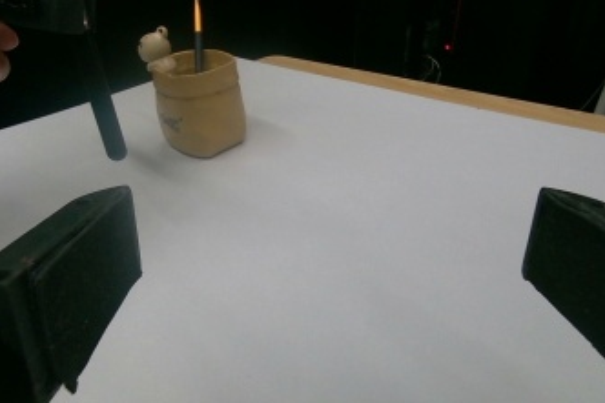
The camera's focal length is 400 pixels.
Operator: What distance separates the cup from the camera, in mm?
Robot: 326
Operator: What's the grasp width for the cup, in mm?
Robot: 76
